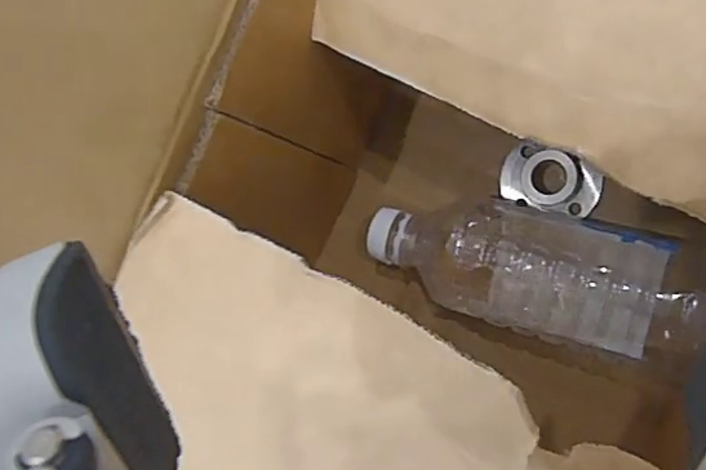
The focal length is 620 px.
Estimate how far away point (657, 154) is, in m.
0.218
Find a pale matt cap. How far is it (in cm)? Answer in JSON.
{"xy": [385, 234], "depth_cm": 33.2}
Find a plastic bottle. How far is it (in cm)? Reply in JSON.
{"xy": [555, 296], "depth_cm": 31.5}
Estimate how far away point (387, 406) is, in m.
0.204
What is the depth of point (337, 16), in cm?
25.6
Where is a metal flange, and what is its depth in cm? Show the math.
Pixel: (549, 180)
Opposite edges: (501, 167), (601, 192)
Size in the image = √((601 - 501)² + (192 - 167)²) = 103 px
Real size ≈ 5.5 cm
Depth = focal length · real size / size in the image = 620 · 5.5 / 103 = 33.1 cm
